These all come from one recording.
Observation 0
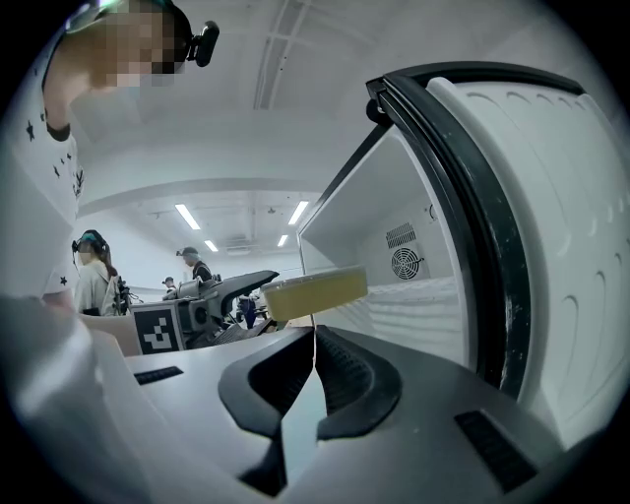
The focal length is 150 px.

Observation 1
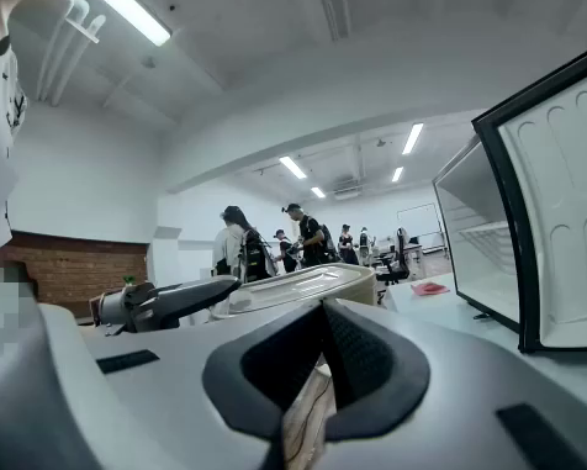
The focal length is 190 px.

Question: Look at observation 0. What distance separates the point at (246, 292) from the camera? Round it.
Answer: Approx. 0.18 m

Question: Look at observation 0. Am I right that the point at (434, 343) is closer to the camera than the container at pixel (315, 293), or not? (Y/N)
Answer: N

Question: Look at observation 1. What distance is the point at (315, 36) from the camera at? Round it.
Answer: Approx. 1.42 m

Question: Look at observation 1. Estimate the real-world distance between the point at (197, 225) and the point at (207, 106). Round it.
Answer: Approx. 1.86 m

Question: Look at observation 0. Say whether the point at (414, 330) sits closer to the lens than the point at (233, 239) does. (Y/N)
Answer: Y

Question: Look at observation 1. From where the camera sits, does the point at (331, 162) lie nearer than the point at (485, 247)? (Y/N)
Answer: N

